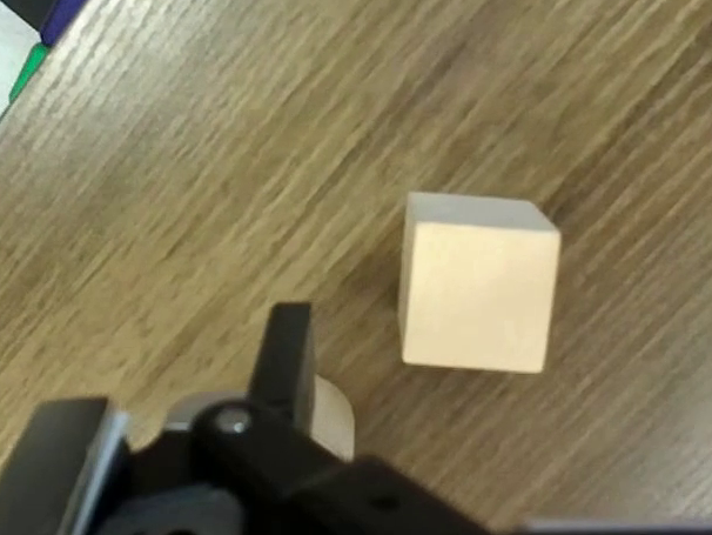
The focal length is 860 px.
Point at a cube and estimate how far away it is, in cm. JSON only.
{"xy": [478, 239], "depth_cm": 17.4}
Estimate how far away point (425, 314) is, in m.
0.179
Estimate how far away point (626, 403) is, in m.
0.216
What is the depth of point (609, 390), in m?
0.215
